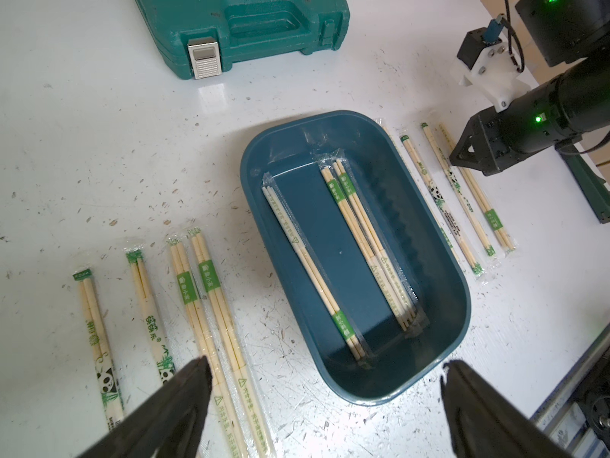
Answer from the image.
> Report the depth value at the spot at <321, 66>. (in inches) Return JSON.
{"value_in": 14.3}
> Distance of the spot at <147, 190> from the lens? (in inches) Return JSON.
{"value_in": 10.8}
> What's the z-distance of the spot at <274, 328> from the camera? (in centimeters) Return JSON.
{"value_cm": 25.7}
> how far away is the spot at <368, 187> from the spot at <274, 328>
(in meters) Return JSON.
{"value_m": 0.188}
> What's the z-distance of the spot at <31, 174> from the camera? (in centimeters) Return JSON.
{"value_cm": 26.2}
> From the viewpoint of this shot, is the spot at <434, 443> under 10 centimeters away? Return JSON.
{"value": false}
